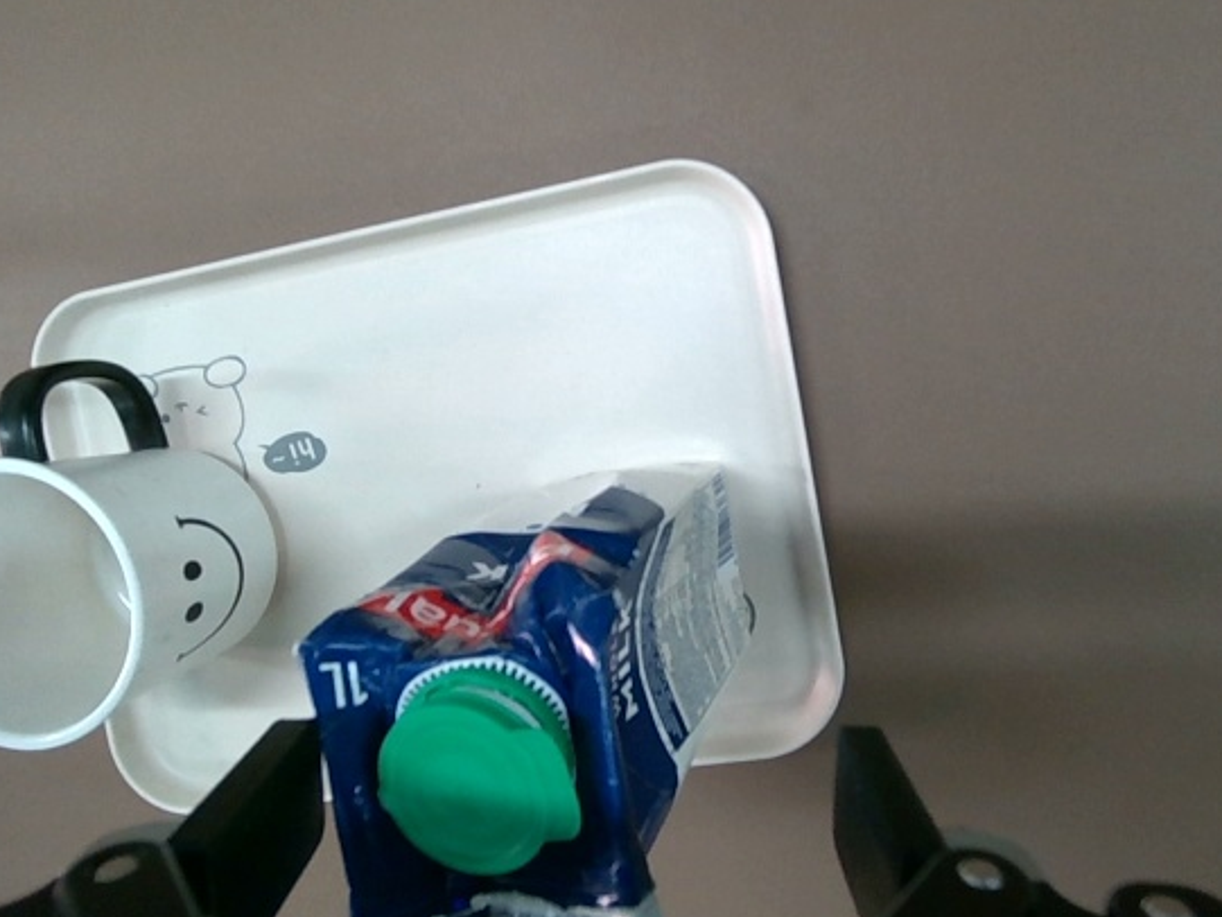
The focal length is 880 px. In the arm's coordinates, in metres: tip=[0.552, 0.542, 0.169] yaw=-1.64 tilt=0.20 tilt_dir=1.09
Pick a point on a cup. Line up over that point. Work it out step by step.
Cup: at (86, 597)
Going straight down, the gripper lands at: (587, 748)
Offset right in the image ≈ -0.244 m
Offset up in the image ≈ -0.013 m, ignoring height (the point only appears above the landing spot because of the viewpoint)
Image right, in the arm's axes = (cos(yaw), sin(yaw)) = (cos(-1.64), sin(-1.64)) = (-0.069, -0.998)
Image up, in the arm's axes = (-sin(yaw), cos(yaw)) = (0.998, -0.069)
Move = offset right × image right + offset up × image up = -0.244 × (-0.069, -0.998) + (-0.013) × (0.998, -0.069) = (0.004, 0.244) m
Target = tip + move = (0.552, 0.542) + (0.004, 0.244) = (0.556, 0.786) m
Distance to move = √(0.004² + 0.244²) = 0.244 m
Lined up to begin with (within 0.02 m)? 0.244 ≥ 0.02, so no
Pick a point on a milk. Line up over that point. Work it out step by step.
Milk: at (595, 631)
Going straight down, the gripper lands at: (587, 748)
Offset right in the image ≈ 0.005 m
Offset up in the image ≈ 0.026 m
Image right, in the arm's axes = (cos(yaw), sin(yaw)) = (cos(-1.64), sin(-1.64)) = (-0.069, -0.998)
Image up, in the arm's axes = (-sin(yaw), cos(yaw)) = (0.998, -0.069)
Move = offset right × image right + offset up × image up = 0.005 × (-0.069, -0.998) + 0.026 × (0.998, -0.069) = (0.026, -0.007) m
Target = tip + move = (0.552, 0.542) + (0.026, -0.007) = (0.578, 0.535) m
Distance to move = √(0.026² + (-0.007)²) = 0.027 m
Lined up to begin with (within 0.02 m)? 0.027 ≥ 0.02, so no
